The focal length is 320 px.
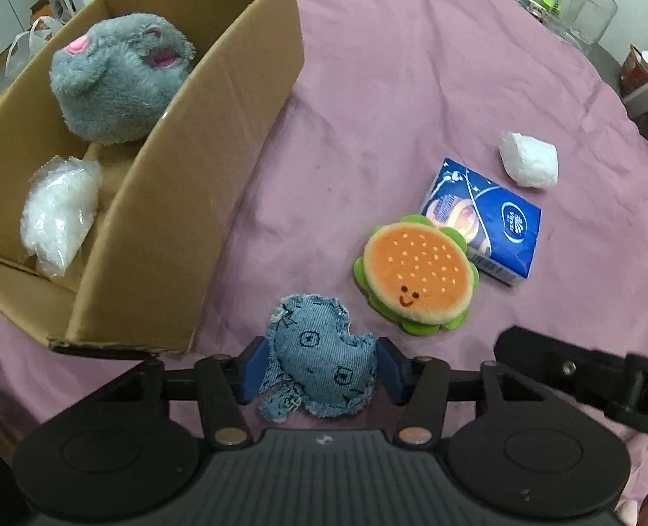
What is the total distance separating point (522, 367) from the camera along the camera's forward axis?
0.107 m

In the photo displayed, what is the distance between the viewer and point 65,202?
0.427ft

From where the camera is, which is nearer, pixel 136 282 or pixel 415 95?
pixel 136 282

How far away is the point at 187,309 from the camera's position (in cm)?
12.4

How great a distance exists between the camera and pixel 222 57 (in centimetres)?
9.4

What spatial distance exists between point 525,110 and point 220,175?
26.2cm

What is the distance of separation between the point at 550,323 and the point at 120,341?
21.6 centimetres

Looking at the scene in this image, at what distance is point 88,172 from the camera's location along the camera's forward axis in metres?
0.129

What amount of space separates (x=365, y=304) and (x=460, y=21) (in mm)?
328

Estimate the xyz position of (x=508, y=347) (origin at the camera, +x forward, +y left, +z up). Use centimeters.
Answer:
(11.4, -7.8, -3.6)

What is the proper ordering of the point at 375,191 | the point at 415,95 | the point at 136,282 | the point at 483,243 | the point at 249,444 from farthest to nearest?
1. the point at 415,95
2. the point at 375,191
3. the point at 483,243
4. the point at 136,282
5. the point at 249,444

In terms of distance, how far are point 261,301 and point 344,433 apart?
106 millimetres

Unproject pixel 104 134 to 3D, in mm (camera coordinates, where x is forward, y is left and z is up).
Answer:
(142, 129, 76)

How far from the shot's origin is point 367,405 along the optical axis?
14.2 centimetres

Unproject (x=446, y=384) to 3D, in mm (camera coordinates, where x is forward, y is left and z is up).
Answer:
(82, -35, -35)

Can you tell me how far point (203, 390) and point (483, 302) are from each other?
0.147 metres

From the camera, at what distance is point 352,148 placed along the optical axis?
187mm

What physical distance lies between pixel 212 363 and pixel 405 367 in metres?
0.064

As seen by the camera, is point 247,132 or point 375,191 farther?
point 375,191

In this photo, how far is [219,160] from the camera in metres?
0.120

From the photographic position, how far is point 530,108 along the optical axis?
0.714ft

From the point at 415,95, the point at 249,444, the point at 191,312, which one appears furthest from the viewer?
the point at 415,95

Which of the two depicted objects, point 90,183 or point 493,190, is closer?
point 90,183
